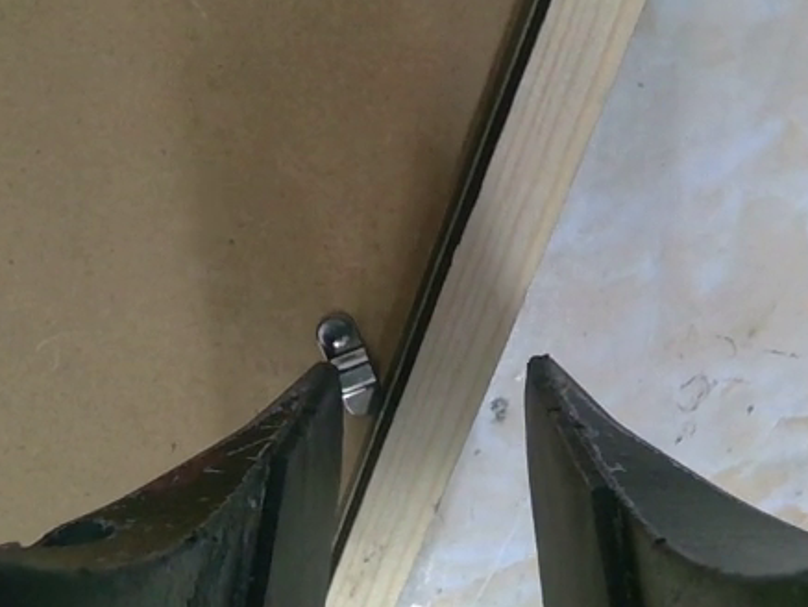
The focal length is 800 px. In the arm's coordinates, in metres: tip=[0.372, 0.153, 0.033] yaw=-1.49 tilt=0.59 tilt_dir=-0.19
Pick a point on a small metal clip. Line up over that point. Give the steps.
Small metal clip: pixel (342, 346)
Spot straight below the gripper: (434, 374)
Error right in the picture ≈ -0.016 m
Error up in the picture ≈ 0.003 m
Picture right, in the arm's axes = (cos(yaw), sin(yaw)) = (cos(-1.49), sin(-1.49)) = (0.081, -0.997)
Picture up, in the arm's axes = (-sin(yaw), cos(yaw)) = (0.997, 0.081)
Move = error right × picture right + error up × picture up = -0.016 × (0.081, -0.997) + 0.003 × (0.997, 0.081) = (0.002, 0.016) m
New position = tip + move = (0.372, 0.153) + (0.002, 0.016) = (0.374, 0.169) m
Distance to move = √(0.002² + 0.016²) = 0.016 m
Lined up already (within 0.02 m)? 0.016 < 0.02, so yes
